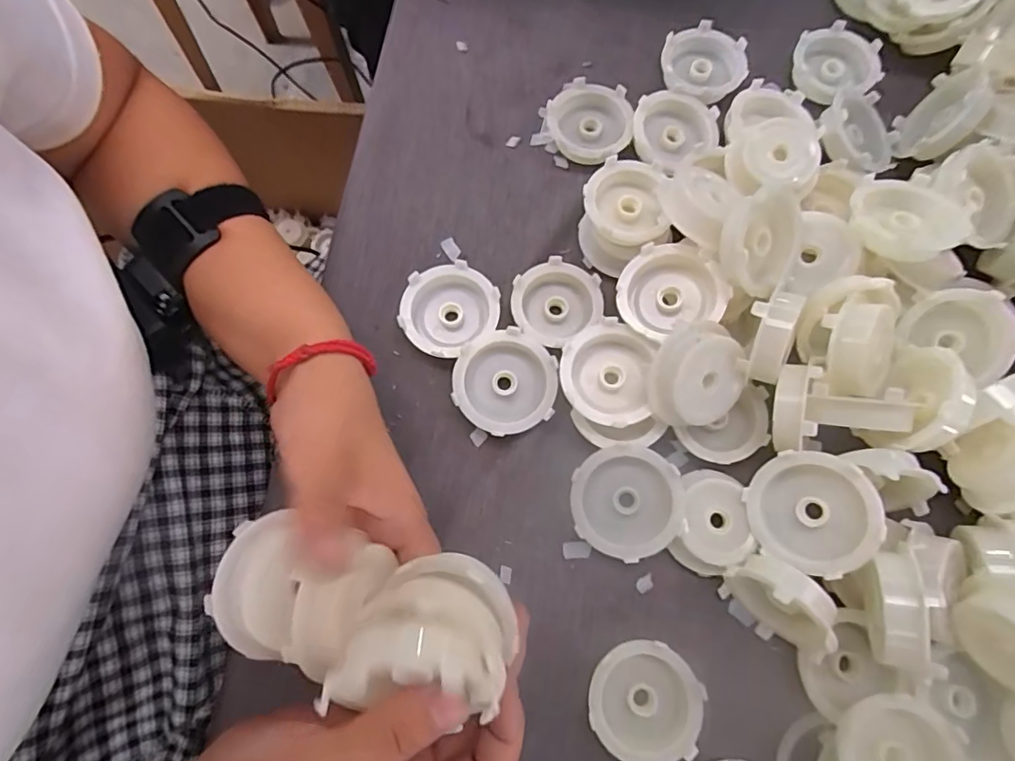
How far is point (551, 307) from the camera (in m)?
0.30
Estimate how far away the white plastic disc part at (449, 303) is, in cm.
31.4
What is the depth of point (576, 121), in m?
0.34
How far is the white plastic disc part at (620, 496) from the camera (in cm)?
28.2
